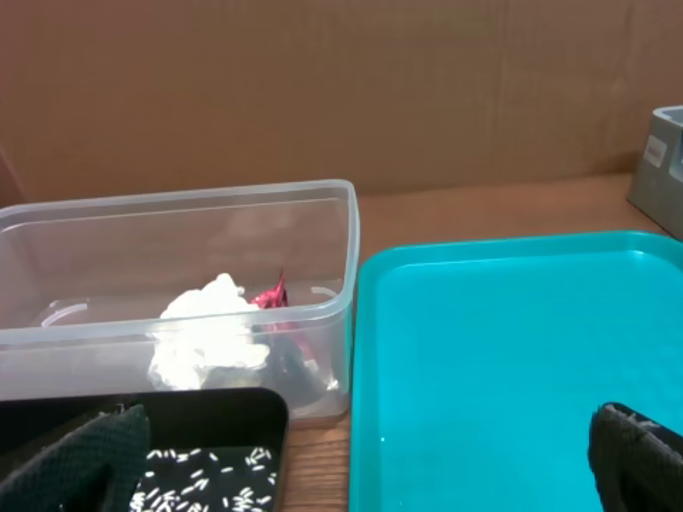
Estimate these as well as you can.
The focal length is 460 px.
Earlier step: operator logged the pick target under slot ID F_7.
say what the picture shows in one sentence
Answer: A close view of a wooden surface with a clear plastic container, a bright teal tray and a black tray holding small white grain-like pieces, with dark gripper fingers at the lower edges.
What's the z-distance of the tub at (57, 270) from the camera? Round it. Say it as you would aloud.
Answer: forty-five centimetres
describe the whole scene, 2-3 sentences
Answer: A clear plastic container on the left holds a crumpled white item and something shiny and red, and an empty teal tray sits to its right. In front of the container is a black tray with small white grain-like pieces in it, and part of a grey object shows at the right edge. Everything is on a brown wood-look surface with a plain brown panel behind, and dark gripper fingers show in the lower corners.
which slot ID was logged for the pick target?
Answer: F_7
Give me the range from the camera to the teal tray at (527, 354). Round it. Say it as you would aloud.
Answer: thirty-three centimetres
